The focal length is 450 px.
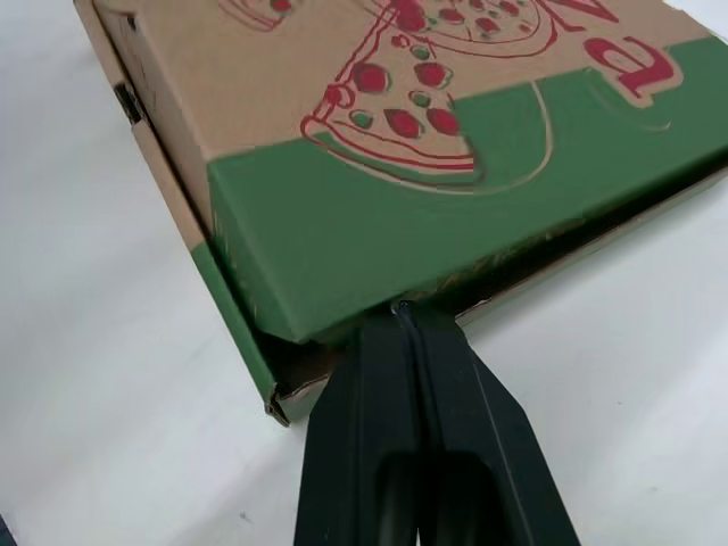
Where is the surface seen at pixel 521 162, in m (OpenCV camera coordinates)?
(0.042, -0.031, 0.121)

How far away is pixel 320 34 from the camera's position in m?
0.13

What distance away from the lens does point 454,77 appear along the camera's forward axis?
0.13 metres

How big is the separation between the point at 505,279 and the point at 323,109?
0.07 metres

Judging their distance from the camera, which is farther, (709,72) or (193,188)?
(709,72)

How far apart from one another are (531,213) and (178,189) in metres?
0.10

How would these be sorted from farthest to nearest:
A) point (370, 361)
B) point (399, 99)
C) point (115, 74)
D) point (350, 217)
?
point (115, 74)
point (399, 99)
point (350, 217)
point (370, 361)

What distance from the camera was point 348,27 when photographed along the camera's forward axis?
0.13 m

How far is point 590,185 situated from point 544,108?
0.03 m

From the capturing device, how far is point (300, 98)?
114 mm

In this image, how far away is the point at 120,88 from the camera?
0.496ft

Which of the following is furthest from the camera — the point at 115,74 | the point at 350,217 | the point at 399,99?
the point at 115,74

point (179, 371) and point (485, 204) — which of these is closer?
point (485, 204)

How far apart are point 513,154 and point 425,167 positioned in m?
0.03

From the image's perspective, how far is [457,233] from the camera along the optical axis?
104 millimetres

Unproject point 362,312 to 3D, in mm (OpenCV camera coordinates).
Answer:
(-1, 7, 87)

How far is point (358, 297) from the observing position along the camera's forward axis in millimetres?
88

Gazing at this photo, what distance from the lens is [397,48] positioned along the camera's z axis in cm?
13.4

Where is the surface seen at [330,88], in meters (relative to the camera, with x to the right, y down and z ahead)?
(-0.009, -0.050, 0.119)

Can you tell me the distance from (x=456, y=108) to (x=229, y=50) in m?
0.06

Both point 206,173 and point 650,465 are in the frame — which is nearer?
point 206,173

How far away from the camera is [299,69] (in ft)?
0.39

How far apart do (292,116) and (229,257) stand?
0.04 metres
